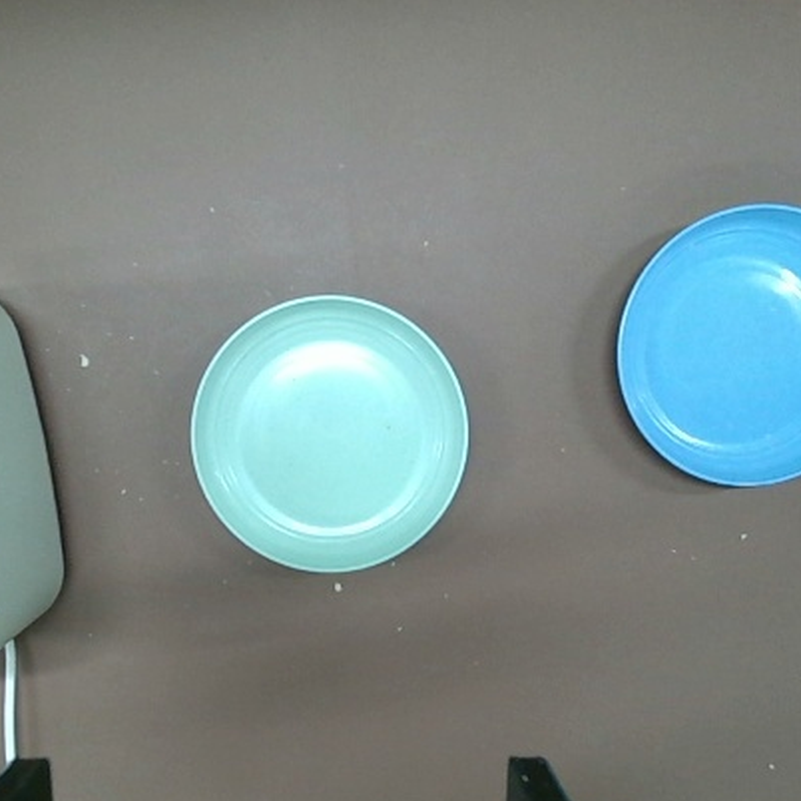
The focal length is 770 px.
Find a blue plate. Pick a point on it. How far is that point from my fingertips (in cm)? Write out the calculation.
Where the fingertips would meet: pixel (282, 774), depth ≈ 16.4 cm
Blue plate: pixel (756, 343), depth ≈ 55.8 cm
Forward = object depth - fingertip depth = 55.8 - 16.4 = 39.4 cm
Right of the fingertips ≈ 32.0 cm
Down from the fingertips ≈ -16.4 cm
Distance = √(forward² + right² + down²) = √(39.4² + 32.0² + (-16.4)²) = 53.3 cm
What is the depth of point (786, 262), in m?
0.554
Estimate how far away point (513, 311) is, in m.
0.565
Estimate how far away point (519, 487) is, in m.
0.583
